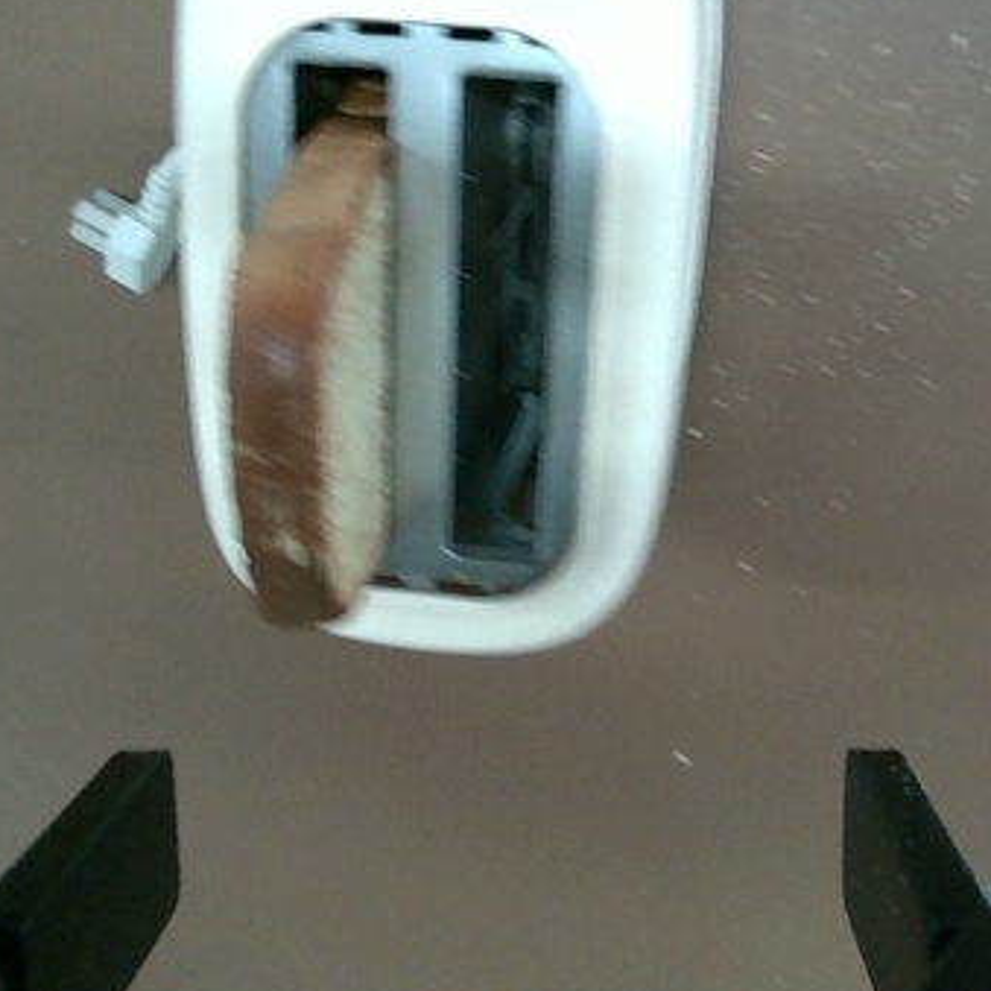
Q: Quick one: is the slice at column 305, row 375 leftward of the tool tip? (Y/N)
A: Y
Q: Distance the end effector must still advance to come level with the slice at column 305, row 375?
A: The slice at column 305, row 375: 0.059m.
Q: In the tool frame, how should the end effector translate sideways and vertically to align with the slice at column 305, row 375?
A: It's 0.044m to the left and 0.052m up.
